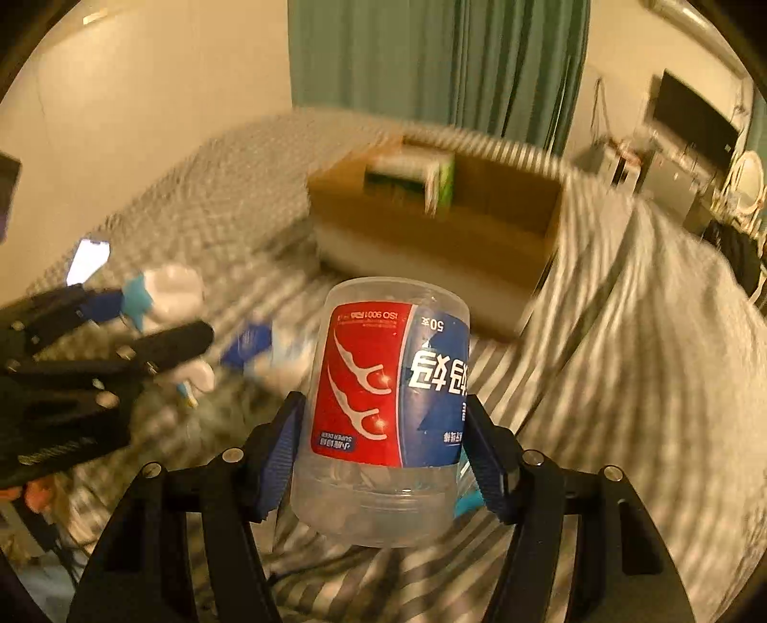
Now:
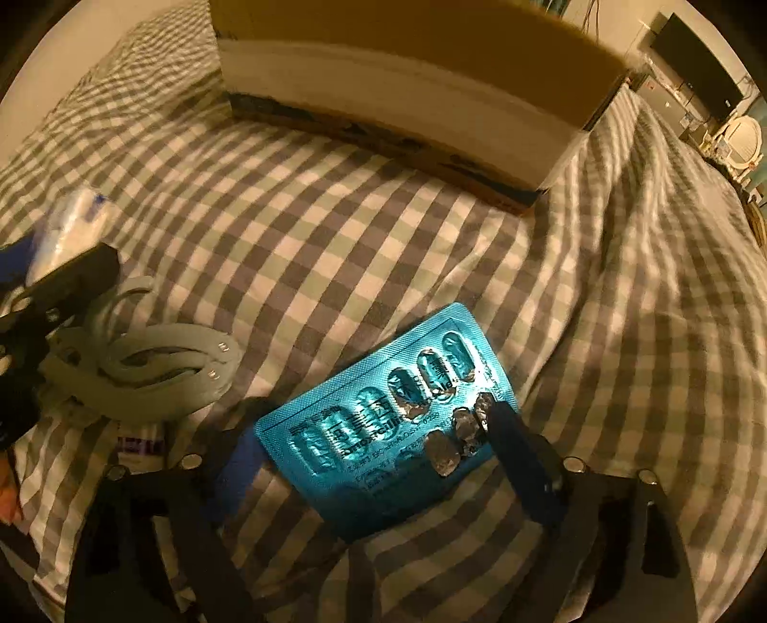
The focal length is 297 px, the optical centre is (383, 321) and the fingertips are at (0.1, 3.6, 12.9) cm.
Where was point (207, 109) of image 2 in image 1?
[302, 257]
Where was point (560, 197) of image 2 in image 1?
[534, 330]
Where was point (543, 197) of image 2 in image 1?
[521, 334]
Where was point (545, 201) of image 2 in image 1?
[524, 335]
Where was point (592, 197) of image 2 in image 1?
[561, 323]
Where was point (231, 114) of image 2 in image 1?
[321, 265]
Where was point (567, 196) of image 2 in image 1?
[541, 327]
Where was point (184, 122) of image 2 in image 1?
[288, 266]
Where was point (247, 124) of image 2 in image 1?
[334, 275]
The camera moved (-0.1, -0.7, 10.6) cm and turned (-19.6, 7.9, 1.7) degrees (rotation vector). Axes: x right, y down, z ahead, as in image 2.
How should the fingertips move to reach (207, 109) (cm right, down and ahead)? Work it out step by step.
Match in image 1: (302, 257)
Lens distortion: too large to triangulate
Estimated depth: about 14.8 cm
Right of the camera: about -13.2 cm
Down from the camera: about -15.9 cm
Offset = (right, down, depth) - fingertips = (-13.2, -15.9, 14.8) - (0.1, 3.6, 12.9) = (-13.3, -19.5, 1.9) cm
Would the fingertips close on that exact spot? no
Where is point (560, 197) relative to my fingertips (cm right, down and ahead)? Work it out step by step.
Match in image 1: (534, 330)
Lens distortion: too large to triangulate
Estimated depth: about 13.7 cm
Right of the camera: about 10.1 cm
Down from the camera: about -7.1 cm
Offset = (right, down, depth) - fingertips = (10.1, -7.1, 13.7) - (0.1, 3.6, 12.9) = (10.0, -10.7, 0.8) cm
Would the fingertips close on that exact spot? no
